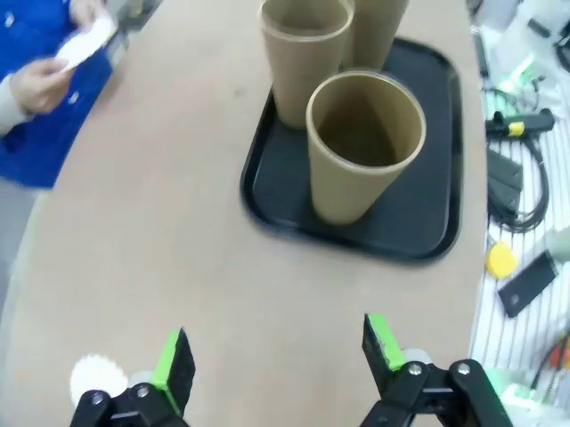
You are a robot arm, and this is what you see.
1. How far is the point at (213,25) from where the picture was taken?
Around 46.6 cm.
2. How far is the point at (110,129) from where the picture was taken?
Around 41.6 cm.
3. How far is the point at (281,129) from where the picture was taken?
Around 39.7 cm.
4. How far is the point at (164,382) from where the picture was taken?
Around 9.3 cm.
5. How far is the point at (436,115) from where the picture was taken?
Around 39.7 cm.
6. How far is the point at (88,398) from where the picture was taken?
Around 7.7 cm.
